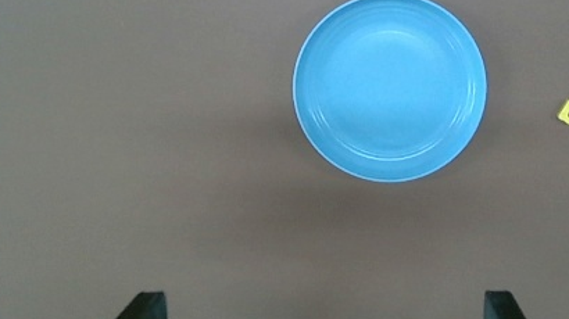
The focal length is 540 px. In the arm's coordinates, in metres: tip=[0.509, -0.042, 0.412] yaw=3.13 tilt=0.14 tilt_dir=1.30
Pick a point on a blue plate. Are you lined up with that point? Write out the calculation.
Blue plate: at (389, 83)
Where the gripper would land: (365, 71)
Offset right in the image ≈ 0.024 m
Offset up in the image ≈ -0.014 m
Image right, in the arm's axes = (cos(yaw), sin(yaw)) = (cos(3.13), sin(3.13)) = (-1.000, 0.012)
Image up, in the arm's axes = (-sin(yaw), cos(yaw)) = (-0.012, -1.000)
Move = offset right × image right + offset up × image up = 0.024 × (-1.000, 0.012) + (-0.014) × (-0.012, -1.000) = (-0.024, 0.014) m
Goal = tip + move = (0.509, -0.042) + (-0.024, 0.014) = (0.485, -0.028) m
Distance to move = √((-0.024)² + 0.014²) = 0.028 m
Lined up (within 0.02 m)? 0.028 ≥ 0.02, so no
